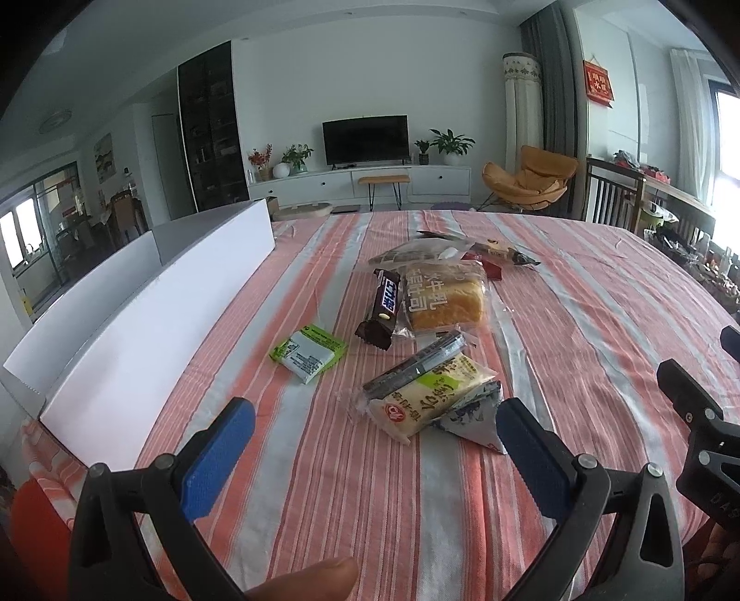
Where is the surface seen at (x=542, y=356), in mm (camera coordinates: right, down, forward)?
(168, 39, 252)

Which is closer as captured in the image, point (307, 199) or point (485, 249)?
point (485, 249)

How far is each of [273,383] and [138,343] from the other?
0.138 metres

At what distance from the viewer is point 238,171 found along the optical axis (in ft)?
9.120

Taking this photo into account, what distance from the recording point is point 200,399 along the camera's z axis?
232 millimetres

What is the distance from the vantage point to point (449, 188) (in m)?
2.672

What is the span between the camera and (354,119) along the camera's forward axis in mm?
2515

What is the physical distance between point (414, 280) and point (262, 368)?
0.597ft

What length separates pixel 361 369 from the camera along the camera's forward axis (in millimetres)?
263

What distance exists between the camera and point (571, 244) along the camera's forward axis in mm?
500

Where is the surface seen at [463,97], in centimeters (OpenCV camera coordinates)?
(93.6, -235.7, 227.6)

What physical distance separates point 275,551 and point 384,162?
321.7cm

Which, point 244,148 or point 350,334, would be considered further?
point 244,148

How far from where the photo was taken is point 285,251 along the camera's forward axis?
529 millimetres

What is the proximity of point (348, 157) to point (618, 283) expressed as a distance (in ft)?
9.899

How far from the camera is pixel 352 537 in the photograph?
0.446 ft

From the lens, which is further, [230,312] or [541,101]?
[541,101]

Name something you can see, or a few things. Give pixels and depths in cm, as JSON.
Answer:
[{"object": "yellow-and-white packet", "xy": [428, 400], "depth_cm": 20.3}, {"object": "small triangular pouch", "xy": [477, 421], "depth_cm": 17.3}, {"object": "striped table", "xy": [578, 324], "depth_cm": 28.6}, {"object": "white box", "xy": [153, 324], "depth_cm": 21.4}]
